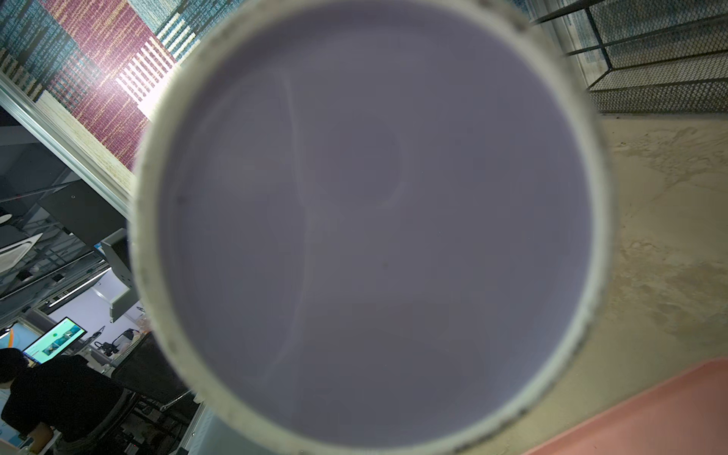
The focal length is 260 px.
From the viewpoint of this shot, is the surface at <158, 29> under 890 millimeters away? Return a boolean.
True
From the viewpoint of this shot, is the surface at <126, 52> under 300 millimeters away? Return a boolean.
False
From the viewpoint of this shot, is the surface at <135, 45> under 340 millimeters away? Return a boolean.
False
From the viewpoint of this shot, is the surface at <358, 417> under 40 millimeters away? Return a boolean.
False
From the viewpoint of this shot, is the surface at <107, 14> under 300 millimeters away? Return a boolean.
False
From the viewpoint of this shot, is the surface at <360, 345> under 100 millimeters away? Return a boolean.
True
